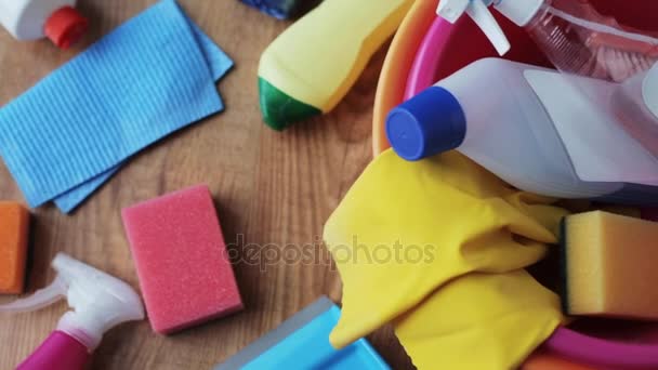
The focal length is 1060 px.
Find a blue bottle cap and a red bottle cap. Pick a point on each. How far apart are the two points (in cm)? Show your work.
Blue bottle cap: pixel (426, 124), depth ≈ 57.4 cm
Red bottle cap: pixel (65, 27), depth ≈ 79.0 cm
Offset across the image ≈ 26.3 cm
Depth offset = 79.0 - 57.4 = 21.6 cm
Total distance = √(offset across the image² + depth offset²) = √(26.3² + 21.6²) = 34.0 cm
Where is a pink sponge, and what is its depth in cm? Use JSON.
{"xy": [181, 260], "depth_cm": 74.3}
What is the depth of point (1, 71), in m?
0.810
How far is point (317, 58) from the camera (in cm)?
75.1
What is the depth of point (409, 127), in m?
0.580
